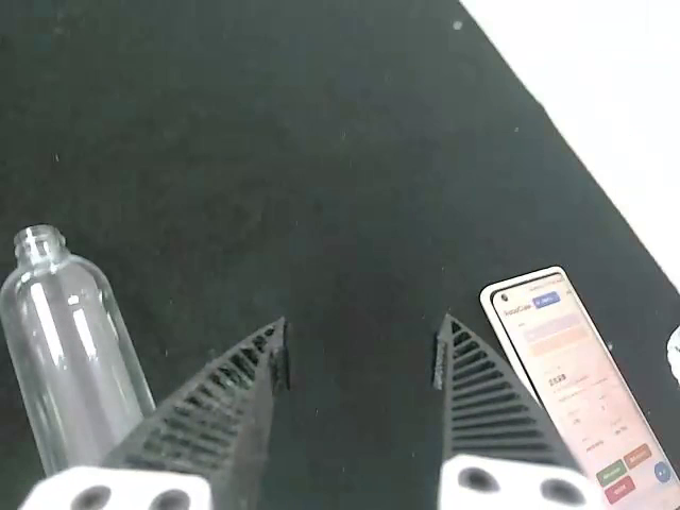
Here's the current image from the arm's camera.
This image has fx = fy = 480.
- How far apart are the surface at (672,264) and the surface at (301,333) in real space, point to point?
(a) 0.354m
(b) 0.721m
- a
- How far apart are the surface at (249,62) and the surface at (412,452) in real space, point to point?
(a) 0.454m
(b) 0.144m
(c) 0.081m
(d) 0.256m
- d
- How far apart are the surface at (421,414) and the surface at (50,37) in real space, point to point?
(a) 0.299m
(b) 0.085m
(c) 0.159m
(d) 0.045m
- a
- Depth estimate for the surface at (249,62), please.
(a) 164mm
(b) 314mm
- b
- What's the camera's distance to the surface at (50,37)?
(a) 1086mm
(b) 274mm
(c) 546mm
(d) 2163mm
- b
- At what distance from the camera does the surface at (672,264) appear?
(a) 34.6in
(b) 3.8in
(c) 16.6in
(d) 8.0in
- c
